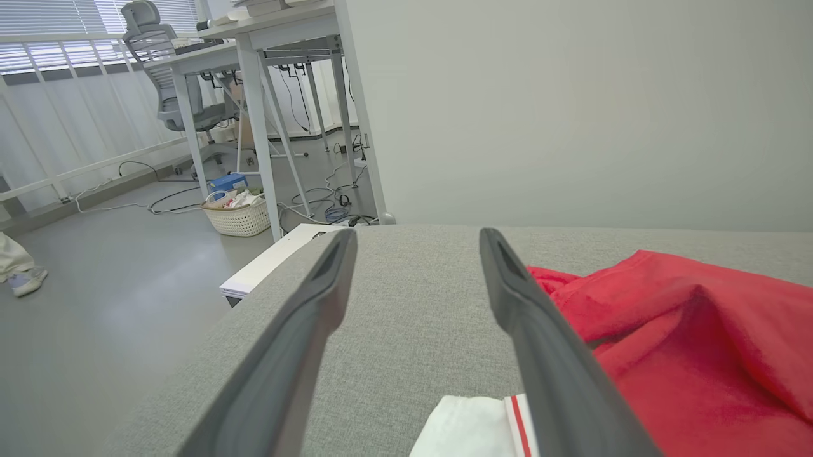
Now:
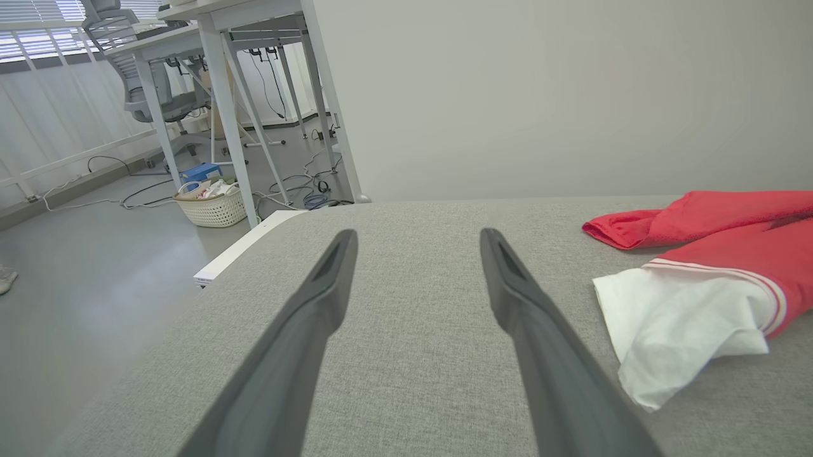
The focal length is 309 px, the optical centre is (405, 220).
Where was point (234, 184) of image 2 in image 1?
[259, 195]
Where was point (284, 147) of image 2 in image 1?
[306, 159]
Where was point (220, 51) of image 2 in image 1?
[255, 68]
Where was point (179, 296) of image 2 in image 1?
[202, 303]
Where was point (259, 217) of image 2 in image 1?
[282, 228]
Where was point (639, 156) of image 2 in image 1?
[673, 186]
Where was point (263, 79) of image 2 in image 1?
[290, 93]
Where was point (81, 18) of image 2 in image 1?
[122, 30]
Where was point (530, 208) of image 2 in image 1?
[565, 239]
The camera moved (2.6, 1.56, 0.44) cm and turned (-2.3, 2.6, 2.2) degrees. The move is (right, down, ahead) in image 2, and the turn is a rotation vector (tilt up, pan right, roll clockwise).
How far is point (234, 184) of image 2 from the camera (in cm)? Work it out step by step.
Match in image 1: (259, 195)
Lens distortion: small
Corrected for the turn = (259, 195) rotated by (2.3, -2.6, -2.2) degrees = (240, 188)
Shift in x = 240 − 234 = 6 px, too small to triangulate
Depth by eye ≈ 133.8 cm
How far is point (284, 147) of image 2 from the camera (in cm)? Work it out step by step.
Match in image 1: (306, 159)
Lens distortion: small
Corrected for the turn = (306, 159) rotated by (2.3, -2.6, -2.2) degrees = (287, 149)
Shift in x = 287 − 284 = 3 px, too small to triangulate
Depth by eye ≈ 245.5 cm
